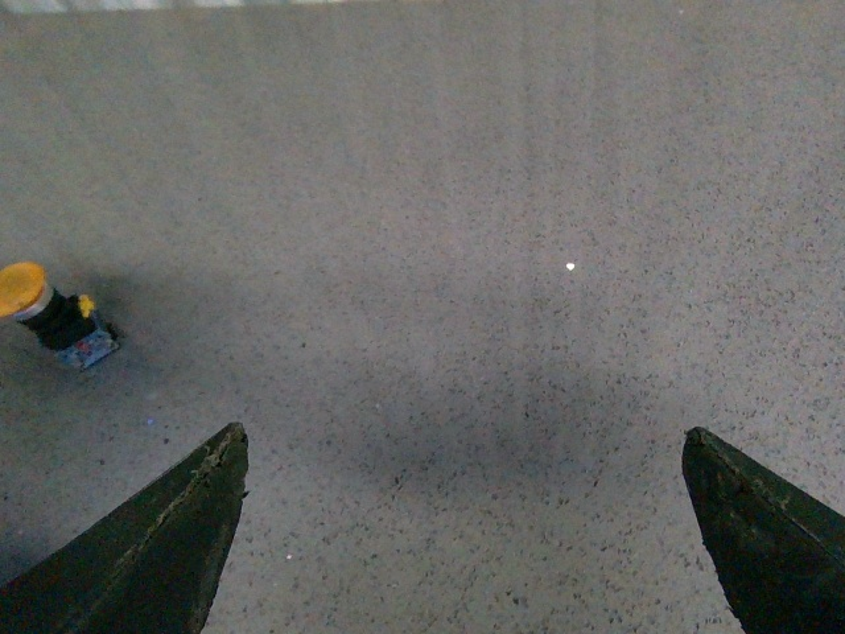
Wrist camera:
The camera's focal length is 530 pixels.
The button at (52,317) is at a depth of 31.5cm.
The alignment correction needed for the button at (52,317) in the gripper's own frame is 23.3cm to the left and 8.5cm down.
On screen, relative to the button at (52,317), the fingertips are lower.
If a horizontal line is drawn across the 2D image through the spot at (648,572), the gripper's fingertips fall above it.
